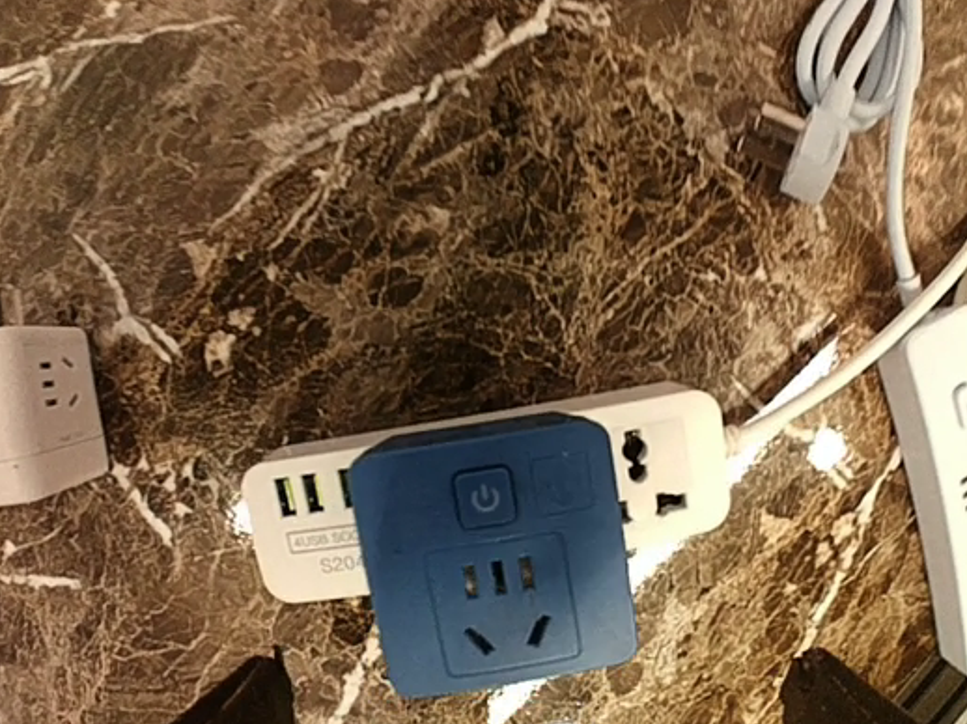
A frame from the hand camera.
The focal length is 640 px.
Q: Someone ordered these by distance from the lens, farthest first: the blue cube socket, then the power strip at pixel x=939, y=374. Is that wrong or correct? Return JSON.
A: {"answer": "wrong"}
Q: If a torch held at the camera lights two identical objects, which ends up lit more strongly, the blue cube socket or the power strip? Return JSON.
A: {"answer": "the blue cube socket"}
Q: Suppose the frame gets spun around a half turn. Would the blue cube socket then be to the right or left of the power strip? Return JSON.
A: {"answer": "right"}
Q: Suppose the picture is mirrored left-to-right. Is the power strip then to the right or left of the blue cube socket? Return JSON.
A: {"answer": "left"}
